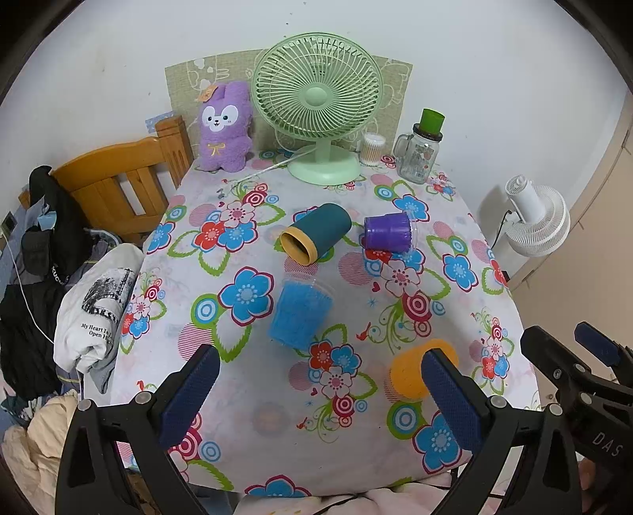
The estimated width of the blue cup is 0.06 m.
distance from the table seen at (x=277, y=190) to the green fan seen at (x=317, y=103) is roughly 0.22 m
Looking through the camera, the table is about 0.50 m away.
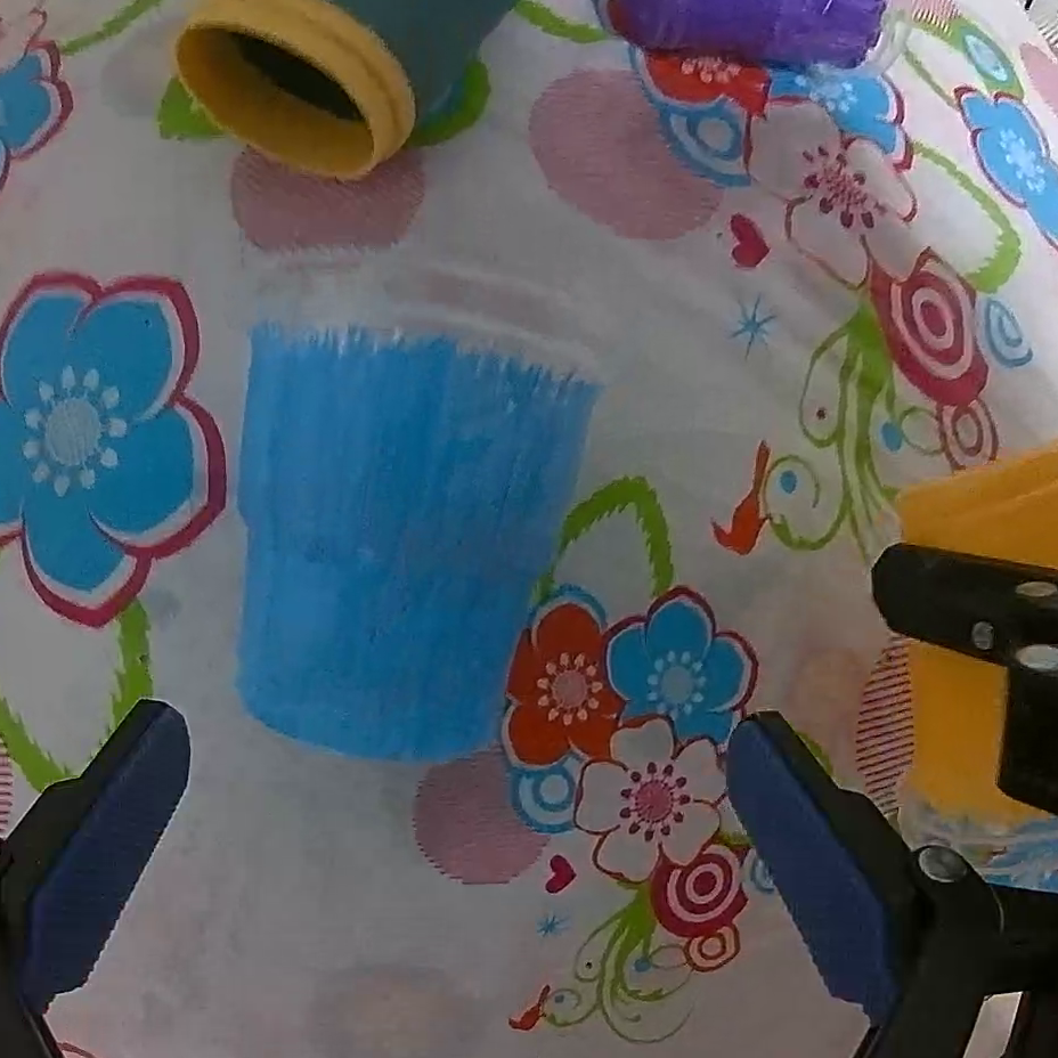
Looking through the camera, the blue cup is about 0.11 m away.
